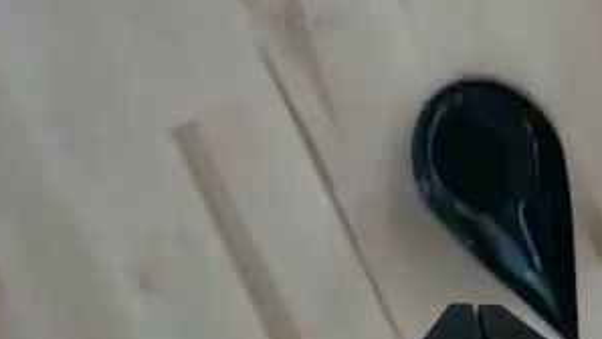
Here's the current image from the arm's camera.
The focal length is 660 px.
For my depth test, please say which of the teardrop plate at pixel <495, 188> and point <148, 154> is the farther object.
point <148, 154>

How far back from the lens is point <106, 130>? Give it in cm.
27

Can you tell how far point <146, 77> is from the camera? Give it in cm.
26

